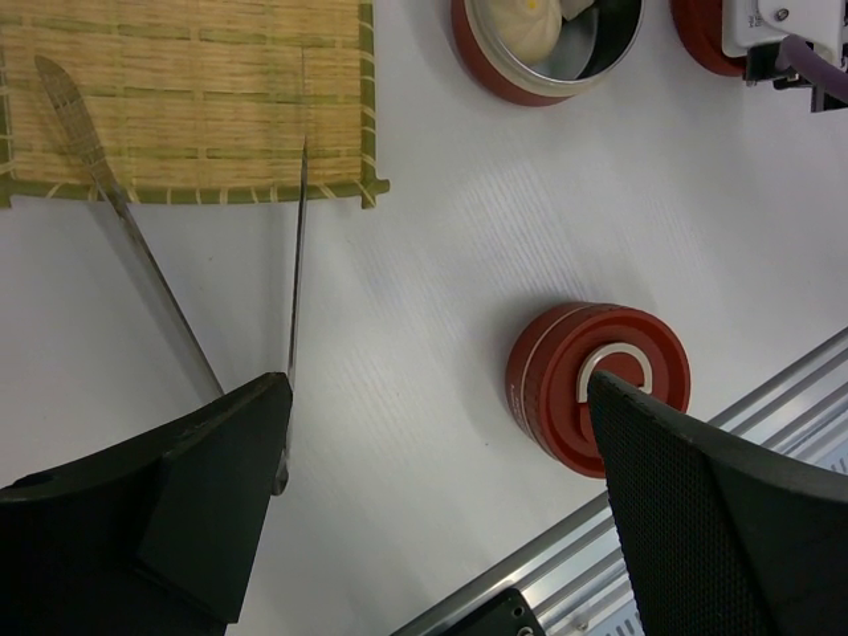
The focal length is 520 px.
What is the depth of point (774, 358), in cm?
44.8
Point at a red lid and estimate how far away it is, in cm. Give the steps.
Pixel: (578, 338)
Endpoints: (527, 431), (662, 322)
Span in the image = √((662 − 527)² + (431 − 322)²) = 174 px
Real span ≈ 11.5 cm
Distance from the camera = focal length × real span ÷ span in the image = 520 × 11.5 ÷ 174 = 34.4 cm
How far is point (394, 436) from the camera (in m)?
0.368
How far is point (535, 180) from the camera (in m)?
0.371
